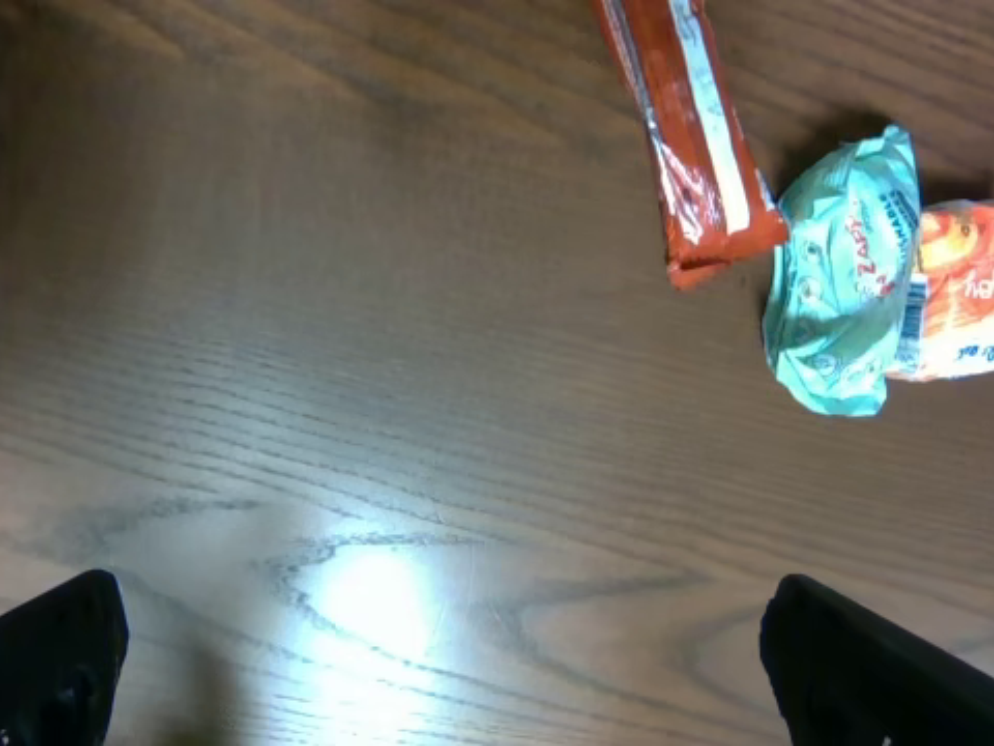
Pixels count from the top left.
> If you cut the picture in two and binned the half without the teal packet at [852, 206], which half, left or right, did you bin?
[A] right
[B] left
[B] left
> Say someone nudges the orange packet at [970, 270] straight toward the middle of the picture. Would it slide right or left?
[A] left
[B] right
[A] left
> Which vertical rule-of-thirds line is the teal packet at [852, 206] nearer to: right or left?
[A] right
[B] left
[A] right
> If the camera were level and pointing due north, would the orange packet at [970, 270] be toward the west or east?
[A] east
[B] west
[A] east
